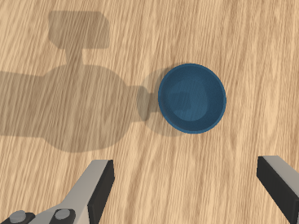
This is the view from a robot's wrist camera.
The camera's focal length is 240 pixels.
line length the point at (168,151) to the bowl at (191,99) (centimetres): 6.3
the bowl at (191,99) observed depth (centimetres): 27.0
camera depth of the point at (43,67) (centimetres): 25.5
depth reading for the point at (139,209) (centimetres): 25.0
the point at (168,151) z distance from camera (centimetres): 26.2
lens-to-point at (217,173) distance (centimetres): 26.7
